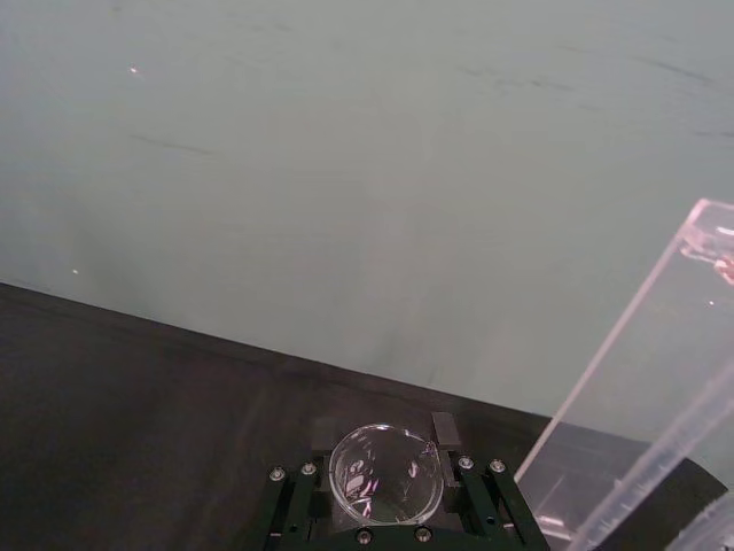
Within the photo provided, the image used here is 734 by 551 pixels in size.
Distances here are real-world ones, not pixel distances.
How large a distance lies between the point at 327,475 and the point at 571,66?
0.525 m

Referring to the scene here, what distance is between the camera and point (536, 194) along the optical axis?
0.588 meters

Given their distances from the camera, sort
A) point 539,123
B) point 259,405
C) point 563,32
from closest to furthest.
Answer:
point 259,405 < point 563,32 < point 539,123

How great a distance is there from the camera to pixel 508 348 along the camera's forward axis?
0.753 m

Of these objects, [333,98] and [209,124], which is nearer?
[333,98]

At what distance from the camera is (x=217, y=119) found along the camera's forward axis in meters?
0.599

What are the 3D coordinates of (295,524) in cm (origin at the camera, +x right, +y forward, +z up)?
(-1.8, 11.4, -6.3)

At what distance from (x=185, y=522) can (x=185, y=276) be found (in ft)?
1.986

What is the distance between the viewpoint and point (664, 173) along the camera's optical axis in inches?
21.43

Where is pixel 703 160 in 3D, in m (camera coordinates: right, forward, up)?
(0.400, 0.528, 0.138)

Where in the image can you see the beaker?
(385, 473)

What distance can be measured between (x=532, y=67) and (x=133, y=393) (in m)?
0.506

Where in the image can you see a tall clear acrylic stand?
(625, 392)

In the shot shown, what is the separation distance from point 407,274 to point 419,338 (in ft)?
0.439

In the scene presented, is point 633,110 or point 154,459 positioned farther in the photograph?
point 633,110

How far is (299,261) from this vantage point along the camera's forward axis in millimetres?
714

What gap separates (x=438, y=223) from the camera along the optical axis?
25.12 inches

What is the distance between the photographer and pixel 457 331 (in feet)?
2.465

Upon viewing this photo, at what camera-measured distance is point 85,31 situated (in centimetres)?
56.0
